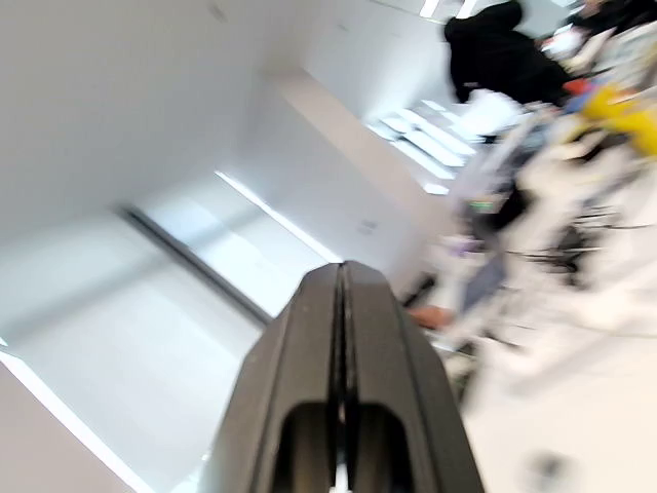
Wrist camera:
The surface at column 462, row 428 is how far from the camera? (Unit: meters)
0.055
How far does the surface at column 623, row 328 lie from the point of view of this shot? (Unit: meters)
0.408
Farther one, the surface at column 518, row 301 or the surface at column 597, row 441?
surface at column 518, row 301
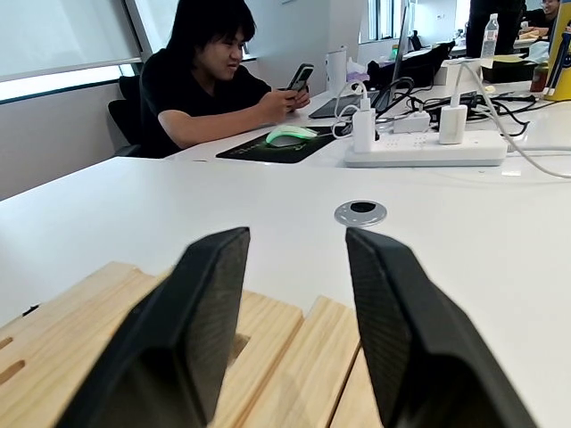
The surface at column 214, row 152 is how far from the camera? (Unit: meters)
0.685
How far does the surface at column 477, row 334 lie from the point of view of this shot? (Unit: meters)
0.055
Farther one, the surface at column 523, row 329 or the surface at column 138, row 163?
surface at column 138, row 163
